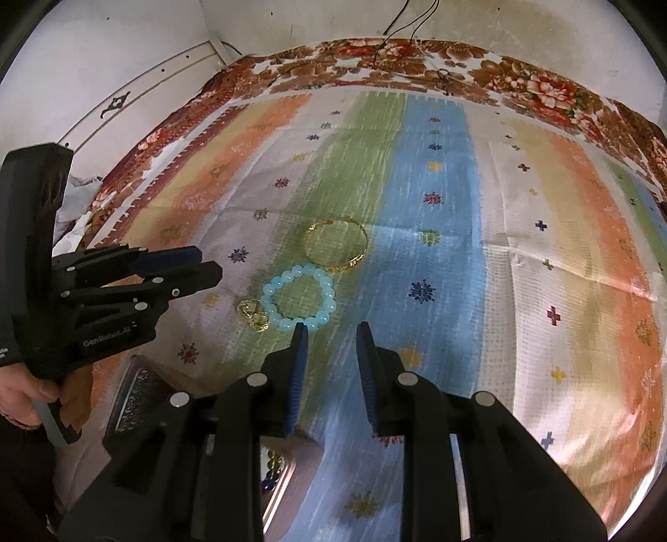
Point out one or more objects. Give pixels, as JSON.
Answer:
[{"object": "pale-blue bead bracelet", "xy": [298, 296]}]

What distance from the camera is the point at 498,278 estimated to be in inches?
7.94

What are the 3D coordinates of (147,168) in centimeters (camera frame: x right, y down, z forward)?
(-45.6, -24.8, 47.0)

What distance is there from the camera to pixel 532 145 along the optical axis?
0.315 m

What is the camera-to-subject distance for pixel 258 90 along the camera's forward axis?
613mm

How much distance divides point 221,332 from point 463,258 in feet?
0.777

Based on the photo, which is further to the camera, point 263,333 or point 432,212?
point 432,212

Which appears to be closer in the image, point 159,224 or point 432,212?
point 432,212

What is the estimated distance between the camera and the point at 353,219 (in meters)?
0.266

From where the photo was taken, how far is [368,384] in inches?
3.39

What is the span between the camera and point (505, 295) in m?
0.191

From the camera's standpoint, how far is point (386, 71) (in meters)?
0.560

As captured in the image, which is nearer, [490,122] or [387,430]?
[387,430]

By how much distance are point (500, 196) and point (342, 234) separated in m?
0.201

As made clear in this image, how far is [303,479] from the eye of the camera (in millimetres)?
117

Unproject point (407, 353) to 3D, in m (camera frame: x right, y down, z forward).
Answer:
(0.057, 0.064, 0.184)

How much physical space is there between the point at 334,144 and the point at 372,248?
208 mm
